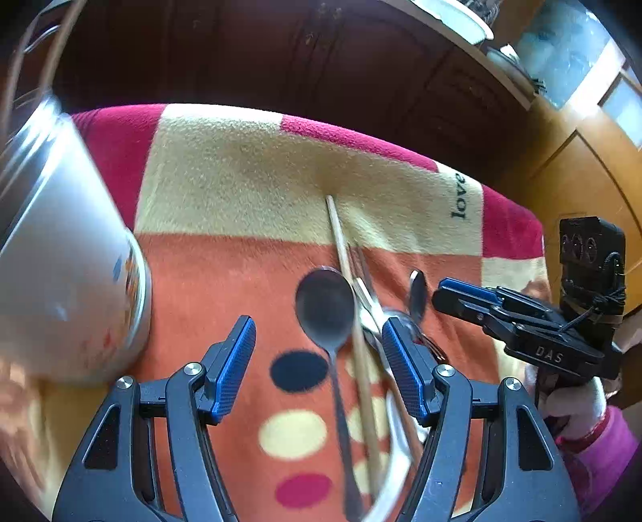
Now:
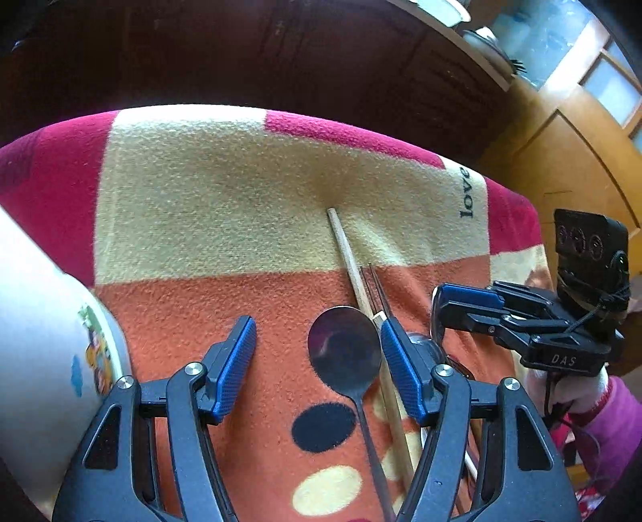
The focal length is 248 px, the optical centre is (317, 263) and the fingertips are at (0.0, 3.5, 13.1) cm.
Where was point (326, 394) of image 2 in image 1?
[305, 342]
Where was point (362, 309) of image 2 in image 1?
[345, 276]
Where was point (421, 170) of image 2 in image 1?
[413, 171]
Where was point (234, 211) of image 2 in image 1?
[251, 188]
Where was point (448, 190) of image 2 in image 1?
[440, 192]
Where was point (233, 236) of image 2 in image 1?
[248, 207]
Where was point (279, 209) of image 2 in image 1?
[286, 191]
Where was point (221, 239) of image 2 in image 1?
[238, 208]
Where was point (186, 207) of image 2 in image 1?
[214, 182]
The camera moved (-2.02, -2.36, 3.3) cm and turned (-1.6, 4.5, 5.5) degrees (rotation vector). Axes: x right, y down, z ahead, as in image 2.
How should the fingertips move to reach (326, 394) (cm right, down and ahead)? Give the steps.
Same point in image 1: (305, 342)
Lens distortion: too large to triangulate
Depth ≈ 12.1 cm
Right of the camera ≈ 0.5 cm
Down from the camera ≈ 7.1 cm
From the fingertips = (right, down, depth) - fingertips = (0.5, 7.1, 12.1) - (0.0, 3.5, 13.1) = (0.5, 3.6, -1.0) cm
Between the fingers? no
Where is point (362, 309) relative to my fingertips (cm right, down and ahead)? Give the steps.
Same point in image 1: (345, 276)
Lens distortion: small
With the camera's turn undone = (345, 276) rotated by (1.6, -4.5, -5.5) degrees = (326, 267)
Parallax in y = 267 - 309 = -42 px
Pixels from centre = 267 - 263 = 4 px
Depth = (focal length · move down - pixels from centre · move ahead) / parallax = (248 · (-2.36) - 4 · 3.3) / (-42) = (-585.28 - 13.2) / (-42) = -598.48 / (-42) = 14.2 cm
Right of the camera = (x - centre x) · depth / focal length = (362 - 317) · 14.2 / 248 = 2.6 cm
Down from the camera = (y - centre y) · depth / focal length = (309 - 263) · 14.2 / 248 = 2.6 cm
From the fingertips = (right, down, depth) - fingertips = (2.6, 2.6, 14.2) - (0.0, 3.5, 13.1) = (2.6, -0.9, 1.1) cm
Between the fingers? maybe
